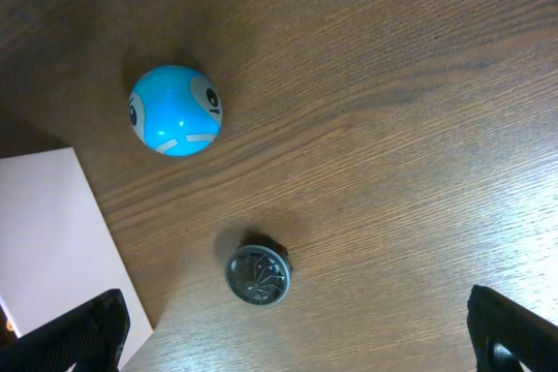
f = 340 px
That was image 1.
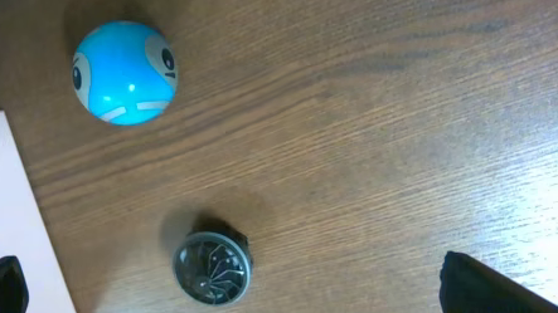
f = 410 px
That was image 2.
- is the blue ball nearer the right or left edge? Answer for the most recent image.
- left
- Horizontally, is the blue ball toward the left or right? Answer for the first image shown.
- left
